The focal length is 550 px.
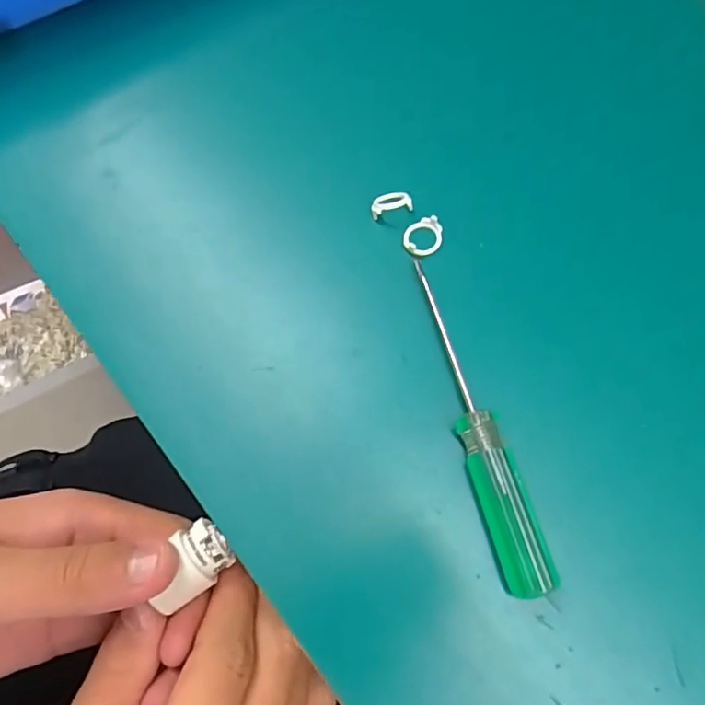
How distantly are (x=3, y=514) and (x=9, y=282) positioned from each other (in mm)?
983

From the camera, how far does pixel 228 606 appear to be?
183 millimetres

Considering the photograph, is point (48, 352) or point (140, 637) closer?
point (140, 637)

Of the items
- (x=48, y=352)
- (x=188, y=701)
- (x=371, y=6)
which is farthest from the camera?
(x=48, y=352)

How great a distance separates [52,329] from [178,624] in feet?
2.83

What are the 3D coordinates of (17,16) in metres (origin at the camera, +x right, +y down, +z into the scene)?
(-0.161, -0.162, 0.264)

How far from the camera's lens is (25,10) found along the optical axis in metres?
0.26

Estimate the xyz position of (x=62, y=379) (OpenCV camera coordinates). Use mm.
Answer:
(-299, 28, 566)

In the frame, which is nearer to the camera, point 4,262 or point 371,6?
point 371,6

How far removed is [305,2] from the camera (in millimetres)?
304

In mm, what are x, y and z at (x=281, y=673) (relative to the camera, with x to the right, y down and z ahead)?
(-24, 106, 181)

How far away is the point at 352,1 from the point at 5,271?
905mm

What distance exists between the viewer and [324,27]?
1.057 ft

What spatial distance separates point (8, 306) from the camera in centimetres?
103.2

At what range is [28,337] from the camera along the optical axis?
35.29 inches

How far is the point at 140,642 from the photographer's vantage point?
6.84 inches

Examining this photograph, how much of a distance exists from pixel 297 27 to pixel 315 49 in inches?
0.71

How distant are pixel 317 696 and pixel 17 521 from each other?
12.3 centimetres

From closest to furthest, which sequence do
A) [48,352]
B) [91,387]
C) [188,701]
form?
1. [188,701]
2. [91,387]
3. [48,352]

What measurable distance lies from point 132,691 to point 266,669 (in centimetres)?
4.2

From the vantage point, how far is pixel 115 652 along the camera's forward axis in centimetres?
17.4

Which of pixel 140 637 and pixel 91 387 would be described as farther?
pixel 91 387

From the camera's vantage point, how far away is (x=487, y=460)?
0.568 ft
